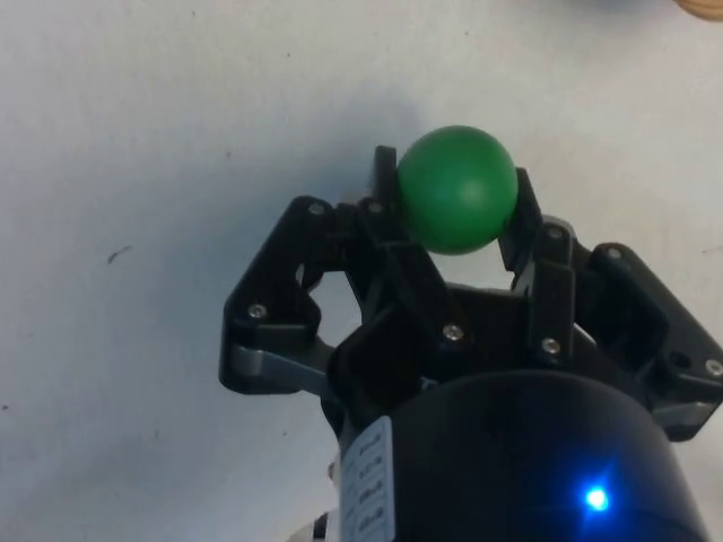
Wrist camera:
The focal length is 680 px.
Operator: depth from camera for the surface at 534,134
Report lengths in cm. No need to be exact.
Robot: 31
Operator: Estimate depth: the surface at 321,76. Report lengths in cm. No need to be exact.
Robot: 29
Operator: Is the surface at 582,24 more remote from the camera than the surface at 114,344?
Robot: no
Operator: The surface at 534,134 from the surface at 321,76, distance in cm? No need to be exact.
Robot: 10
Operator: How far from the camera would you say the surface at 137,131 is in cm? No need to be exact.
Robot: 30
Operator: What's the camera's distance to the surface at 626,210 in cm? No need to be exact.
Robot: 33
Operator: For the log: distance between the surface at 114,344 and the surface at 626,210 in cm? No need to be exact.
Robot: 27
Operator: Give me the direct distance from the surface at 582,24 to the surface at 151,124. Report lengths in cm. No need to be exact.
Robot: 19
